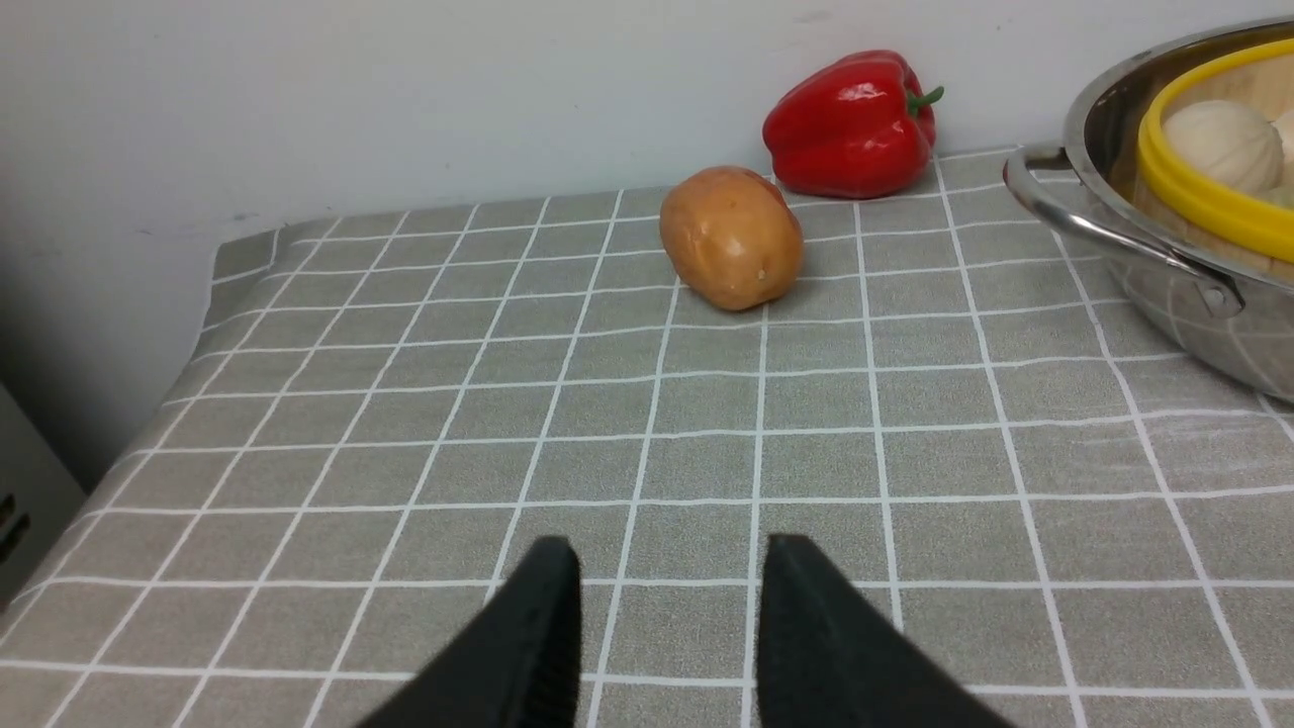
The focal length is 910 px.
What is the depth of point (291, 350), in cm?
47.3
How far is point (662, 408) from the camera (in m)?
0.392
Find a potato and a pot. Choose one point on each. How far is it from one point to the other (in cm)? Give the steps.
Potato: pixel (731, 237), depth ≈ 41.0 cm
Pot: pixel (1163, 274), depth ≈ 32.8 cm
Gap across the image ≈ 14.9 cm
Depth gap = 41.0 − 32.8 = 8.2 cm
Distance = √(gap across the image² + depth gap²) = √(14.9² + 8.2²) = 17.0 cm
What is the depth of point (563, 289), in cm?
48.4
